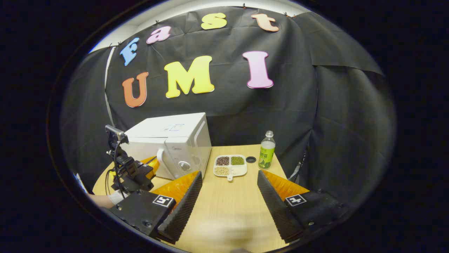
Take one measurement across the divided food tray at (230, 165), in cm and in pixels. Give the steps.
Physical size ≈ 16.4 cm
Edge pixels: (213, 167), (247, 167)
Size in the image = 247 - 213 = 34 px
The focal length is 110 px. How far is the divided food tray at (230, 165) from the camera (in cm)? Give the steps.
Distance = focal length × physical size / size in the image = 110 × 16.4 / 34 = 53.1 cm
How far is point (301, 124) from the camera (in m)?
0.733
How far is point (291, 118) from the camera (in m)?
0.718
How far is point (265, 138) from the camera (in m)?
0.443
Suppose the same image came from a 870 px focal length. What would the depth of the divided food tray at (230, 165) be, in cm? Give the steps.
Distance = focal length × physical size / size in the image = 870 × 16.4 / 34 = 419.6 cm
